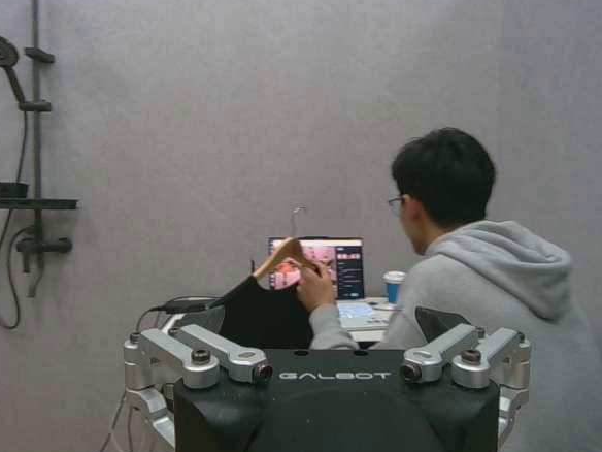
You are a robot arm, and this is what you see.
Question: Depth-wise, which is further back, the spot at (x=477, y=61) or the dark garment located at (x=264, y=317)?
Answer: The spot at (x=477, y=61).

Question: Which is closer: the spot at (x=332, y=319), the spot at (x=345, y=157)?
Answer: The spot at (x=332, y=319).

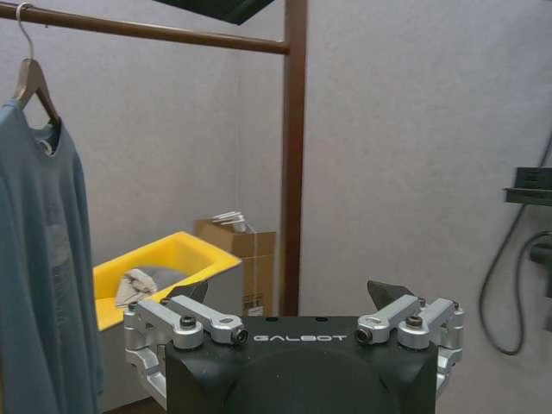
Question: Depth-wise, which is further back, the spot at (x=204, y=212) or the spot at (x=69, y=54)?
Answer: The spot at (x=204, y=212).

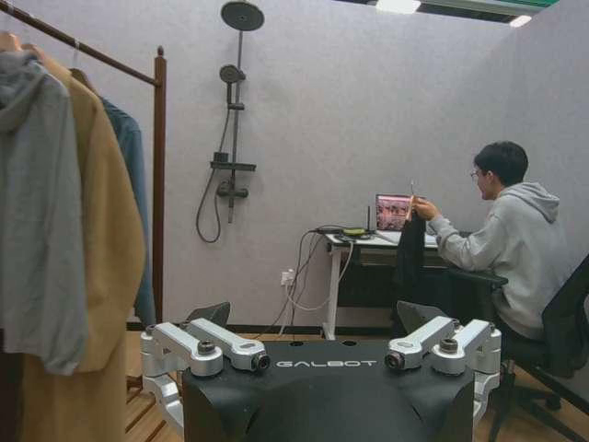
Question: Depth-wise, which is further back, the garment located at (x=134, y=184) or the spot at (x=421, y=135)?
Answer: The spot at (x=421, y=135).

